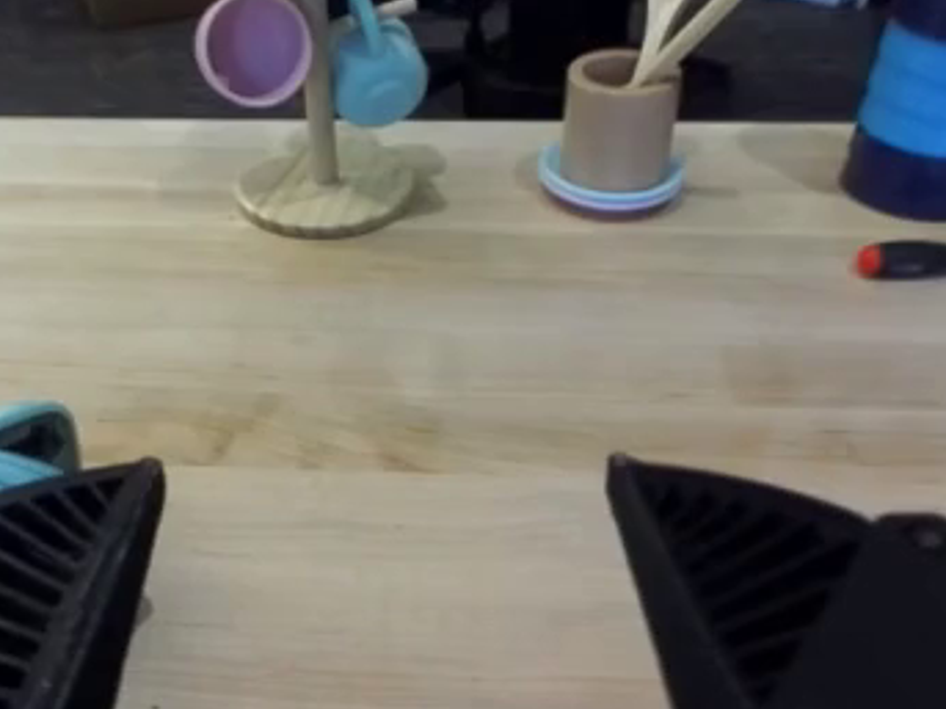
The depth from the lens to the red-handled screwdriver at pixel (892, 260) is 49.0 centimetres.
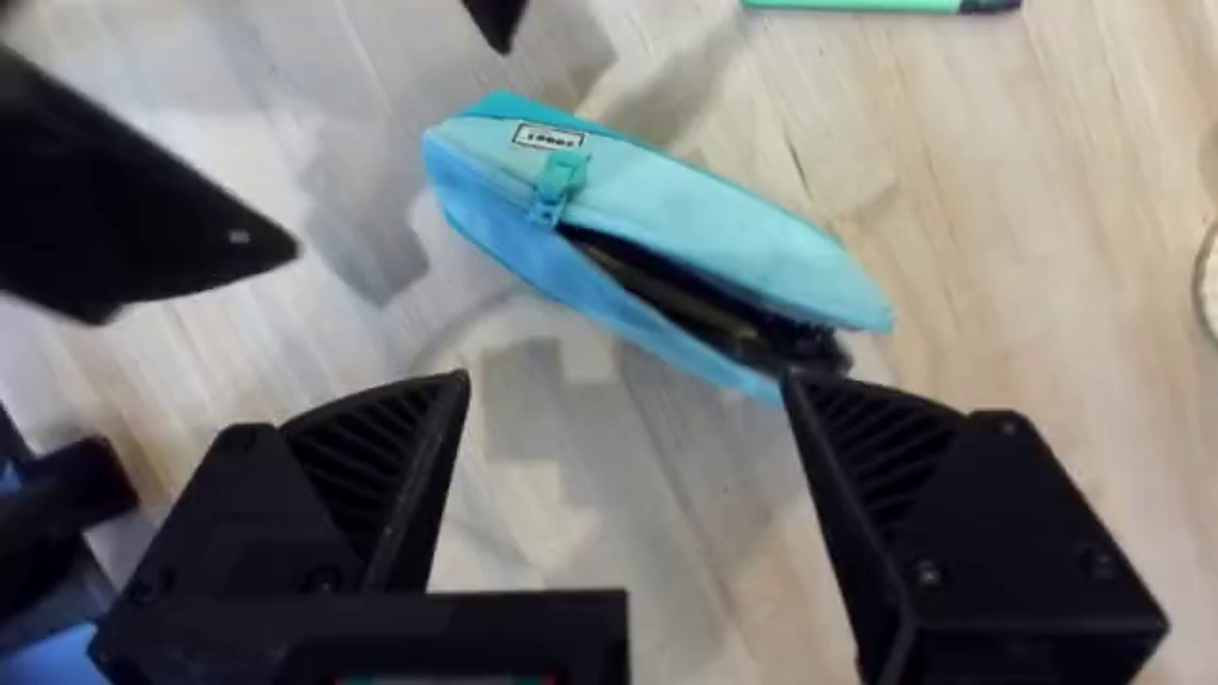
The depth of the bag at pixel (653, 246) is 28.8 centimetres.
